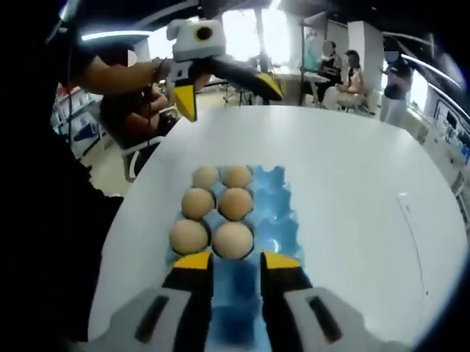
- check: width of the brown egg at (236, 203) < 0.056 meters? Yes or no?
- yes
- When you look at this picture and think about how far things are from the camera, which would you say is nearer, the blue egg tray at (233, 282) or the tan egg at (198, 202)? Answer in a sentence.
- Comparing how far the blue egg tray at (233, 282) and the tan egg at (198, 202) are from the camera, the nearer is the blue egg tray.
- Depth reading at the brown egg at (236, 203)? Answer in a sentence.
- The range from the camera to the brown egg at (236, 203) is 0.167 meters.
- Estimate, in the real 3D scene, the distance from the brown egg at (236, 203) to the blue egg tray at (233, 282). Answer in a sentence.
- Between the brown egg at (236, 203) and the blue egg tray at (233, 282), the distance is 0.084 meters.
